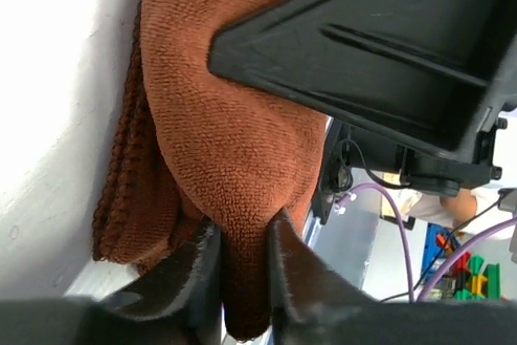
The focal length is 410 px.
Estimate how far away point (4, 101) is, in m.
0.10
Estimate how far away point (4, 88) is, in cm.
10.3
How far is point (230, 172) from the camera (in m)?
0.12
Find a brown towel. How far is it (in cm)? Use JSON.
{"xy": [232, 156], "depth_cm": 11.8}
